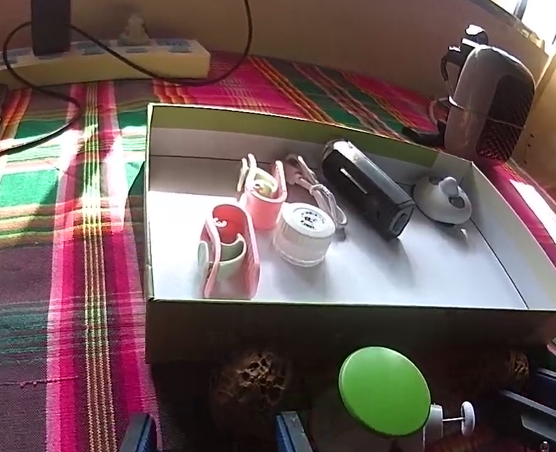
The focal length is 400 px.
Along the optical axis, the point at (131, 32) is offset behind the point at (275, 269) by 17.8 cm.
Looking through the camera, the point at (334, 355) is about 15.0 cm away.
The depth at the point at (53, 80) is 31.5 cm.
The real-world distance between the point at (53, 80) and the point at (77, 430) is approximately 32.6 cm.
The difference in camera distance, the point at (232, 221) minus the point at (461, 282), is -4.6 cm.
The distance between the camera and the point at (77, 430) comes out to 10.5 cm.
